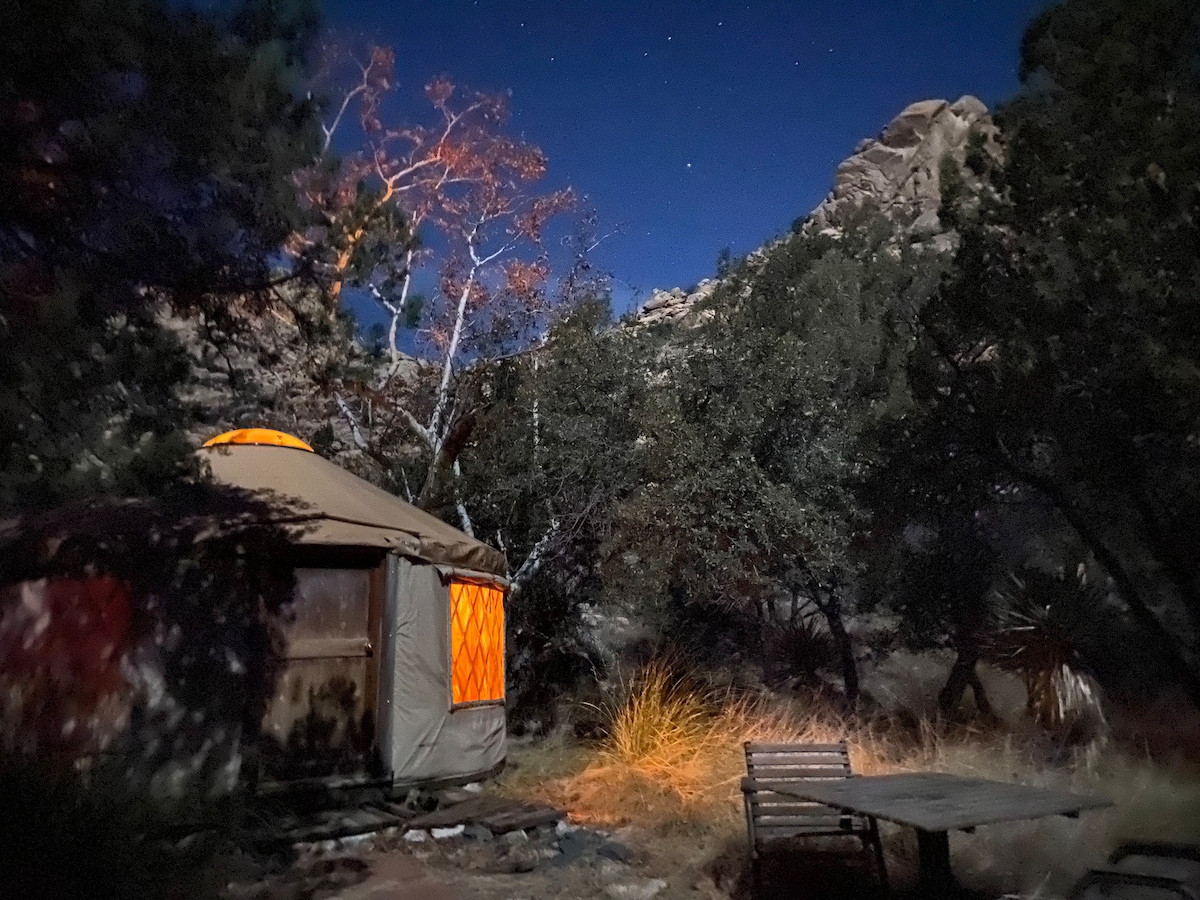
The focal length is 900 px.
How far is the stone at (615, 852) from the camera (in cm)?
502.7
